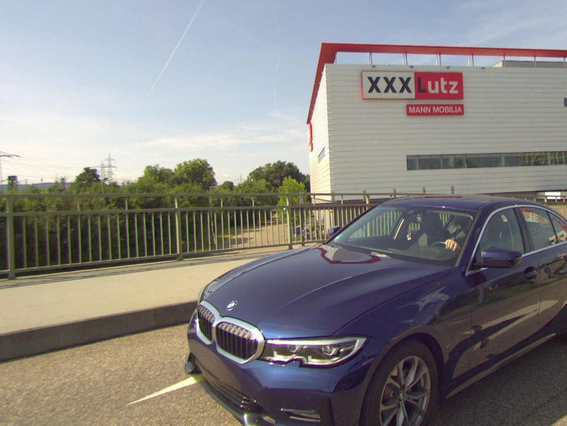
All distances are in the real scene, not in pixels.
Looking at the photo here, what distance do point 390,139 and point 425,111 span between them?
751 centimetres

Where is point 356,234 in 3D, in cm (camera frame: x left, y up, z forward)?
(-75, -21, 423)

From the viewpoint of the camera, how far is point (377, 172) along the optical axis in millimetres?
68056

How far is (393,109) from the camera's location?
6796 centimetres

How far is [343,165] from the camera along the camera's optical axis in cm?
6750

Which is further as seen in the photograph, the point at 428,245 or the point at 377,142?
the point at 377,142

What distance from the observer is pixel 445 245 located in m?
4.56

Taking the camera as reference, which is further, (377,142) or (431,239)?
(377,142)

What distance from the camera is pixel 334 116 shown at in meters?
67.0

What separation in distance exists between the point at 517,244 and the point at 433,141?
2762 inches

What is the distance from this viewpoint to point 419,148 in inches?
2703

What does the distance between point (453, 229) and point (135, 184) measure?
5081cm

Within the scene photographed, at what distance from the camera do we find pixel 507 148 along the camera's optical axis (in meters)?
70.3

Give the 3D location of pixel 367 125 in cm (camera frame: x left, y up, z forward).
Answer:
(-1385, 1363, 6760)

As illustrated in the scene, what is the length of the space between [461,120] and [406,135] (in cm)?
1030

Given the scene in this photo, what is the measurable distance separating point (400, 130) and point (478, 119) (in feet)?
47.1

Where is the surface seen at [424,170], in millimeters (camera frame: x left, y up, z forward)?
(-23898, 6841, 68910)

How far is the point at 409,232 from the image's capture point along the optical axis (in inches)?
187

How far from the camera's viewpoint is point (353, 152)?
6755 centimetres

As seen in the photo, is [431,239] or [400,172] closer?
[431,239]

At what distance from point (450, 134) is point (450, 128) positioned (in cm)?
93
